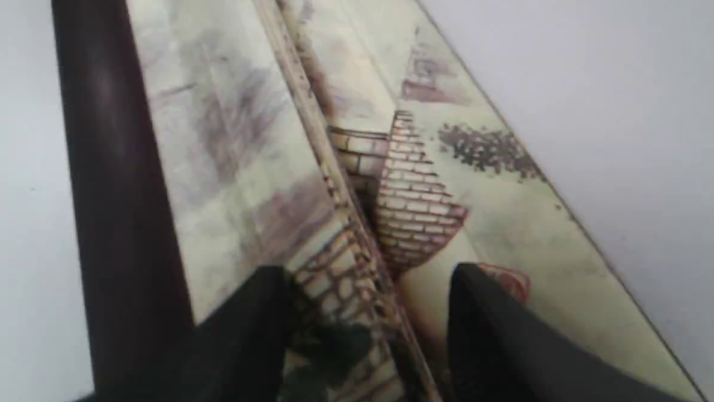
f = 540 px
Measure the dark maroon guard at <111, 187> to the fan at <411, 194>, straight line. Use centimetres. approx 7.2 cm
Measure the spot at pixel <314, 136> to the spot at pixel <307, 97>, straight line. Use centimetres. approx 1.0 cm
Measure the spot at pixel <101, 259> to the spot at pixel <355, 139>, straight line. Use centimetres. approx 6.6 cm
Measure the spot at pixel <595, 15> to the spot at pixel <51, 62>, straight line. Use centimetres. approx 14.0 cm
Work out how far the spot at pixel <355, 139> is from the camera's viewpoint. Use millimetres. 137 mm from the camera.
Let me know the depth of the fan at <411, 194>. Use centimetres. The fan at <411, 194> sits about 13.7 cm away.
